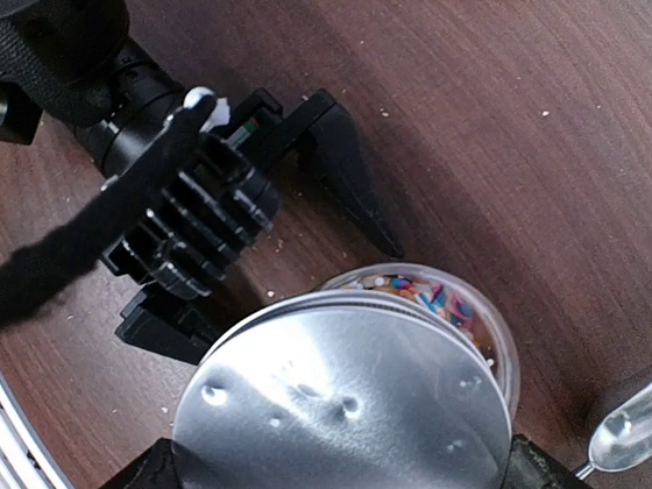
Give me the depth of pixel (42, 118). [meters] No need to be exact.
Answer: 0.23 meters.
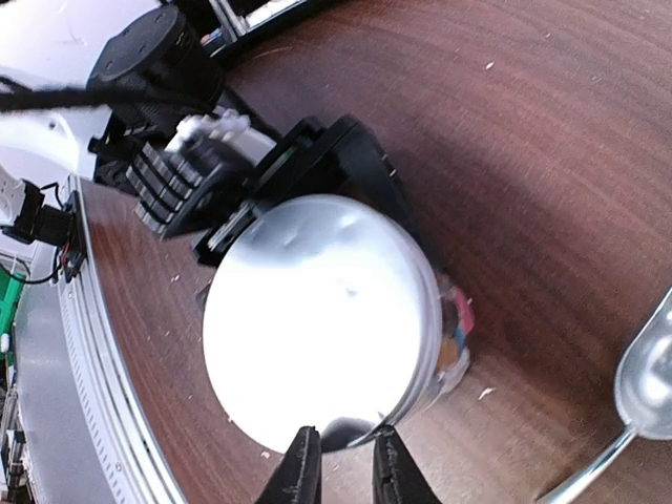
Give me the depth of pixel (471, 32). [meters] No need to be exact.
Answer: 0.22 meters.
